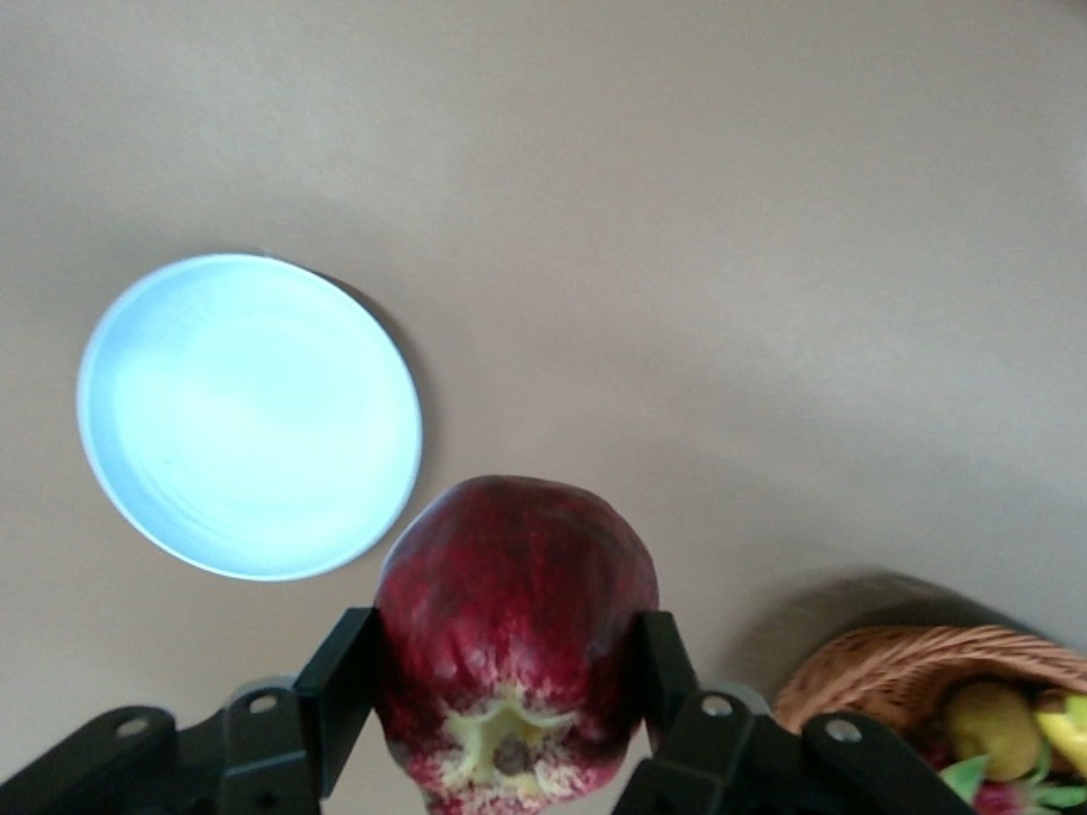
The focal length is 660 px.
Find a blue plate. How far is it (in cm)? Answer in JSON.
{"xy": [250, 416], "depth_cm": 40.8}
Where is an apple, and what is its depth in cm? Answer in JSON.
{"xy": [515, 586], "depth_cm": 12.7}
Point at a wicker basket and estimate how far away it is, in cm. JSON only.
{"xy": [889, 671], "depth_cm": 39.6}
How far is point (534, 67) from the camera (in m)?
0.369
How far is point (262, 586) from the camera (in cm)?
44.2
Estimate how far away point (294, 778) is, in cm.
8.7
